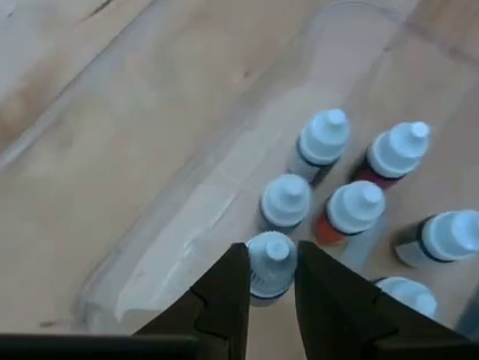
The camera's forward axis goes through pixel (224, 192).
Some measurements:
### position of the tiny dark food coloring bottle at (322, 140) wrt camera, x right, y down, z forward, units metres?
0.037, -0.020, 0.142

